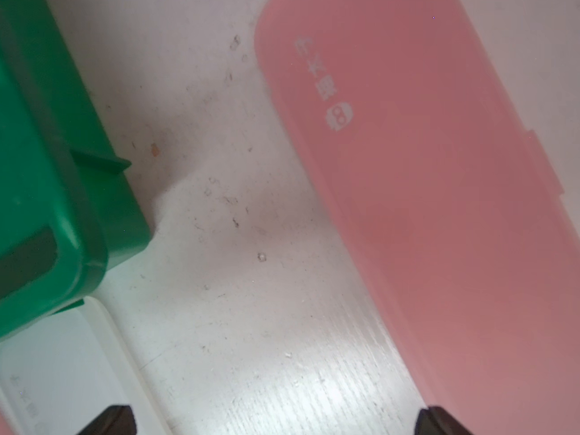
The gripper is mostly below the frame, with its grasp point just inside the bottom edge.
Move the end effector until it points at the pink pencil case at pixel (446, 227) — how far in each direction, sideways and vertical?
Jog 7.4 cm right and 3.6 cm up.
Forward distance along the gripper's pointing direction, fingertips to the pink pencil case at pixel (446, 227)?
Roughly 6.7 cm.
